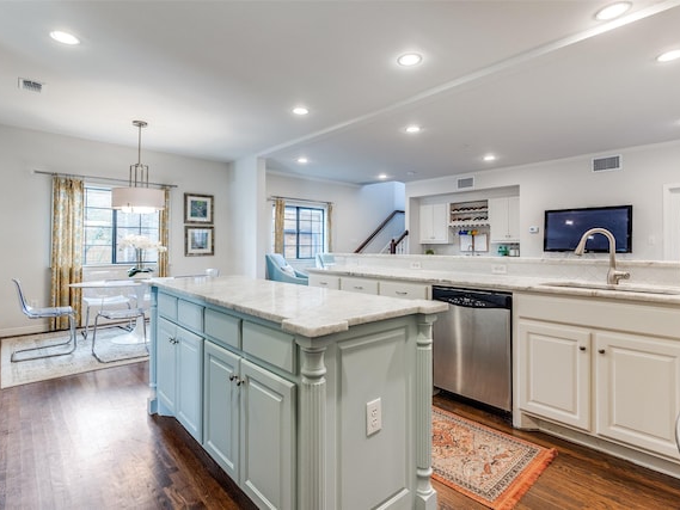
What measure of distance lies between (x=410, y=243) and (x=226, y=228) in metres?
4.21

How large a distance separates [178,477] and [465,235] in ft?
24.1

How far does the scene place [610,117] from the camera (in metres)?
4.36

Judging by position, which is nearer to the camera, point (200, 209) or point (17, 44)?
point (17, 44)

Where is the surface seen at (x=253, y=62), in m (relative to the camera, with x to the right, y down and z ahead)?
(-0.69, -1.55, 3.02)

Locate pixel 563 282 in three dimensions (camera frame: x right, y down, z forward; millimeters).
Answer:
(1579, 194, 2734)

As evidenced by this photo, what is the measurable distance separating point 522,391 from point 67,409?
10.4 feet

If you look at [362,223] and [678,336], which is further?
[362,223]

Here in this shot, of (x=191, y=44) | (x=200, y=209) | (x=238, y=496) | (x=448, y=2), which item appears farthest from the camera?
(x=200, y=209)

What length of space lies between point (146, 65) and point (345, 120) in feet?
7.13

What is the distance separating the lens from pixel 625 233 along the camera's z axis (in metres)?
5.85

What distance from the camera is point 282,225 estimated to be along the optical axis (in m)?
7.44

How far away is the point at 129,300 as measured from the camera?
5001 millimetres

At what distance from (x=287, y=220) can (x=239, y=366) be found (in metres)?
6.40

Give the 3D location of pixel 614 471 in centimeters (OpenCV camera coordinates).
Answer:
(144, 114, 204)

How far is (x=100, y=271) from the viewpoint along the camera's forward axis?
5.19 m

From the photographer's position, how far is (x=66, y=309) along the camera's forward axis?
4069 mm

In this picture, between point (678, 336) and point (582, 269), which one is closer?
point (678, 336)

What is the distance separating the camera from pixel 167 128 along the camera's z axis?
467 centimetres

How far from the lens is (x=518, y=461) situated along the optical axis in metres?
2.10

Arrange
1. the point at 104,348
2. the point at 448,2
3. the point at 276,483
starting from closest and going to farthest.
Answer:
the point at 276,483 < the point at 448,2 < the point at 104,348

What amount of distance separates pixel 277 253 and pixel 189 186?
2.01 meters

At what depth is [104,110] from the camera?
406 centimetres
